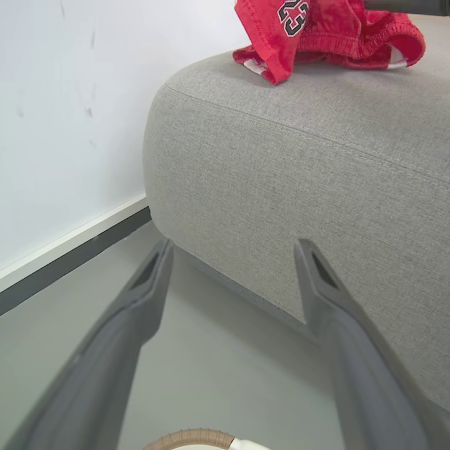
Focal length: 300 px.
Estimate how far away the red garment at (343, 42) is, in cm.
32.3
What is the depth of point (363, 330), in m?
0.077
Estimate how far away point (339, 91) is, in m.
0.308
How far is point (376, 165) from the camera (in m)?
0.264
